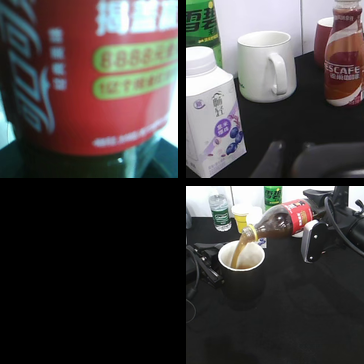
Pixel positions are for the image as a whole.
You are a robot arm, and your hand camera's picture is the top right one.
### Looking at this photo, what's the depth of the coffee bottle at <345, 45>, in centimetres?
Roughly 34.9 cm.

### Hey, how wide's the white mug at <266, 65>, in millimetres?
Roughly 84 mm.

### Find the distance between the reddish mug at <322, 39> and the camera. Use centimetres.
Roughly 48.5 cm.

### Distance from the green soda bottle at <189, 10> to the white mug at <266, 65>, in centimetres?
Roughly 11.8 cm.

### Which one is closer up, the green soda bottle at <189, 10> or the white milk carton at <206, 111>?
The white milk carton.

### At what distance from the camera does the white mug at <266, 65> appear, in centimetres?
Roughly 38.4 cm.

